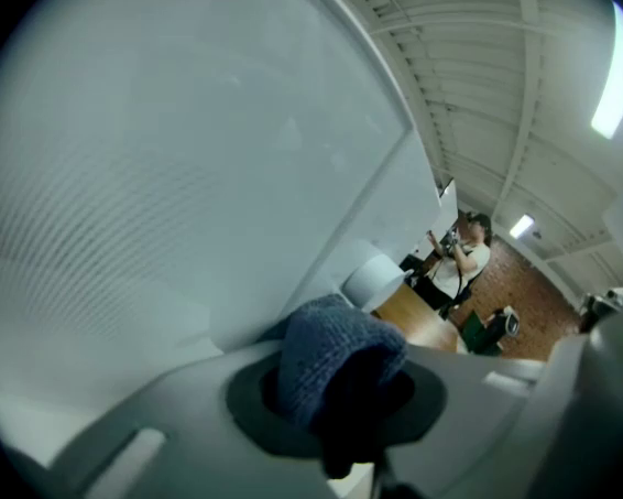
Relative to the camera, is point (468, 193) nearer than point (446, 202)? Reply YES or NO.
NO.
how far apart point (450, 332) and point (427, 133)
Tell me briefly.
Just about 3.09 m.
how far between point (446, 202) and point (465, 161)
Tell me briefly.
About 2.09 m apart.
